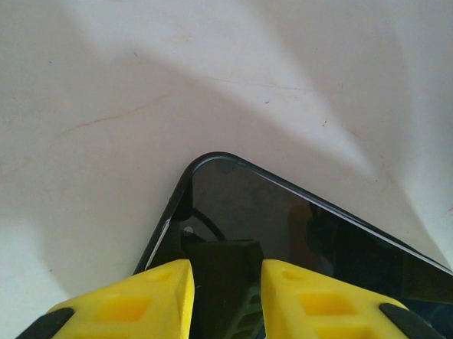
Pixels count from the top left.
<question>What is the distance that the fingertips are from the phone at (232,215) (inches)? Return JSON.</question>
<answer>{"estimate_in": 1.0}</answer>
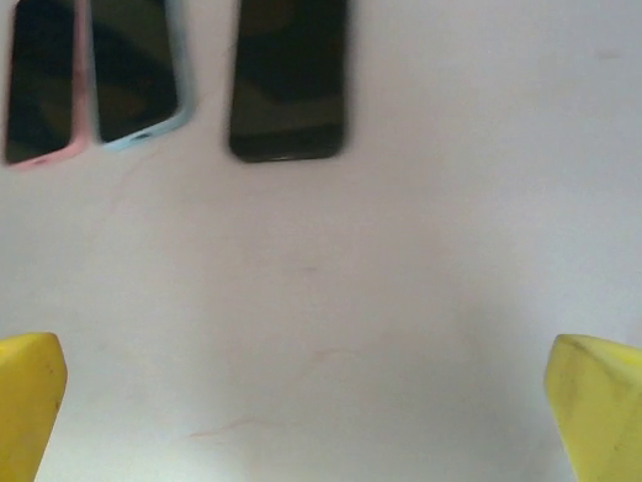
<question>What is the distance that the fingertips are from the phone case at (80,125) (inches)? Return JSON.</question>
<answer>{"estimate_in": 11.6}</answer>
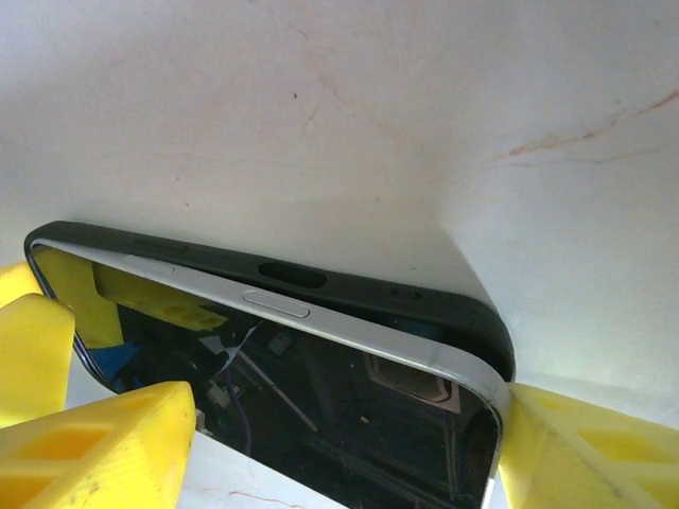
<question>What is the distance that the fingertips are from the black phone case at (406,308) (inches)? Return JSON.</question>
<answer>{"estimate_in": 1.0}</answer>
